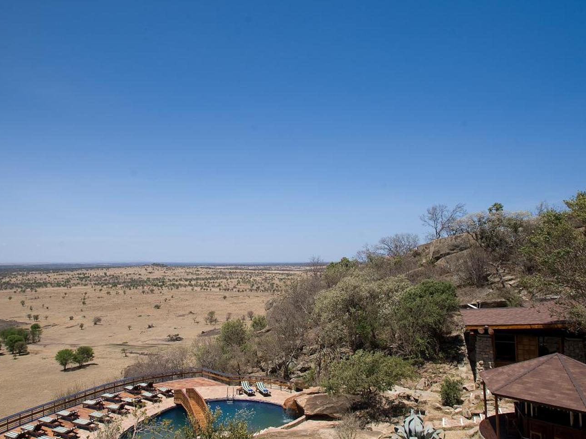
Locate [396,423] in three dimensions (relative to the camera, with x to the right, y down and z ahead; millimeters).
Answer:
(4904, 9944, 21313)

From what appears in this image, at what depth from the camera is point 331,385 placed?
2240 cm

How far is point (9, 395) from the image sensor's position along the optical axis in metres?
32.7

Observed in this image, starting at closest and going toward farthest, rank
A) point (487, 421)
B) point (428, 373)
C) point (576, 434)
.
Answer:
point (576, 434)
point (487, 421)
point (428, 373)

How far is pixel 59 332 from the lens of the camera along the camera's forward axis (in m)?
58.7

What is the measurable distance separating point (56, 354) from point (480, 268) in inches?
1724

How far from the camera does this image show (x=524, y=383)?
15808 mm

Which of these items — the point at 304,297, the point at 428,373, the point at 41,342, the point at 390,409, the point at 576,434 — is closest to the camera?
the point at 576,434

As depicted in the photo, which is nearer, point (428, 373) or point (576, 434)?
point (576, 434)

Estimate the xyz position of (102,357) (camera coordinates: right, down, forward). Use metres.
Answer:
(-21.35, 15.56, 45.25)

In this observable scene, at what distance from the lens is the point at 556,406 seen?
14.4 meters

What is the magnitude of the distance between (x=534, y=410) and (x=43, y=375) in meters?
40.3

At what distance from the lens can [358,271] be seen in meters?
37.6

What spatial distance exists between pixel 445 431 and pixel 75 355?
119 ft

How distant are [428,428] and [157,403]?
54.8 feet

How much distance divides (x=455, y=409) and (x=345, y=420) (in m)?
5.58

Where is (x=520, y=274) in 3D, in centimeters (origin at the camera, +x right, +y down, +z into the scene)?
(1739, 435, 3528)

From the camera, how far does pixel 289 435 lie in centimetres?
2087

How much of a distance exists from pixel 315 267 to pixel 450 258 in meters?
15.2

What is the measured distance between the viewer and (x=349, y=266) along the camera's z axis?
1842 inches

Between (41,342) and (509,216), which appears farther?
(41,342)

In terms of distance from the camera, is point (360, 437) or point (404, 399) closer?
point (360, 437)

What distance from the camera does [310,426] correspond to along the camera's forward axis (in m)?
22.2
